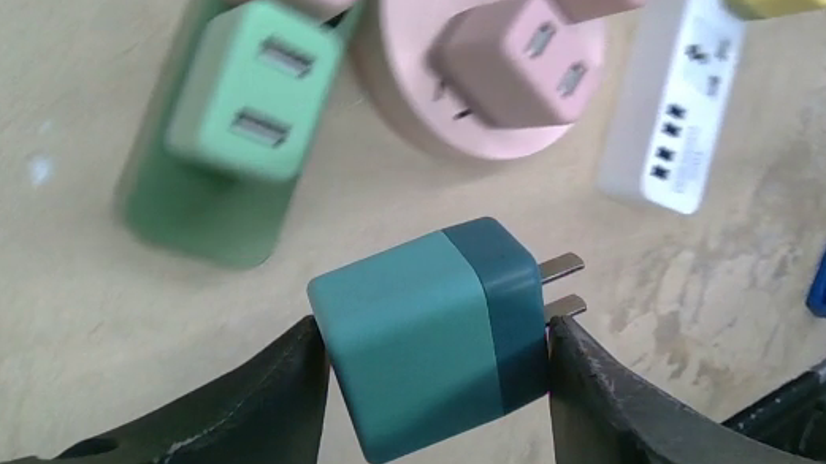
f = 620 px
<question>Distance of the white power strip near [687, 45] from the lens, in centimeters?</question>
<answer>about 30.1 centimeters</answer>
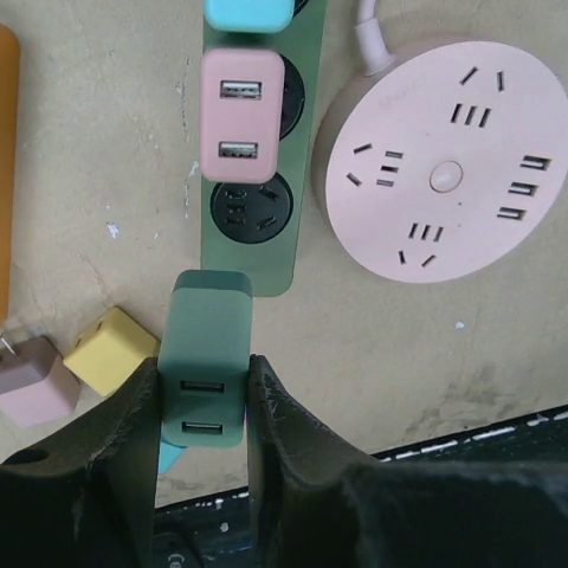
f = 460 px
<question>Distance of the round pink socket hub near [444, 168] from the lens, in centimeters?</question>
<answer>about 20.0 centimeters</answer>
